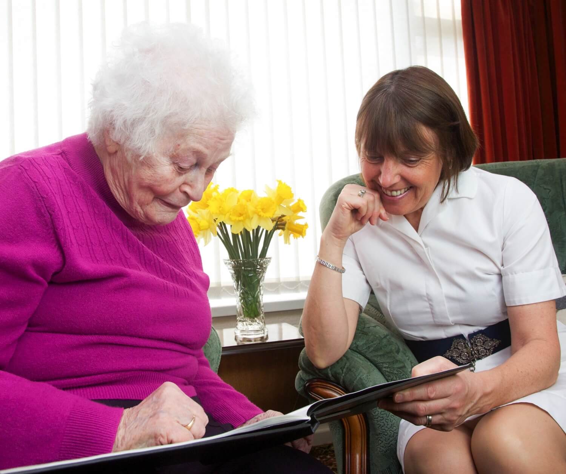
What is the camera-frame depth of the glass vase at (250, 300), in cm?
183.8
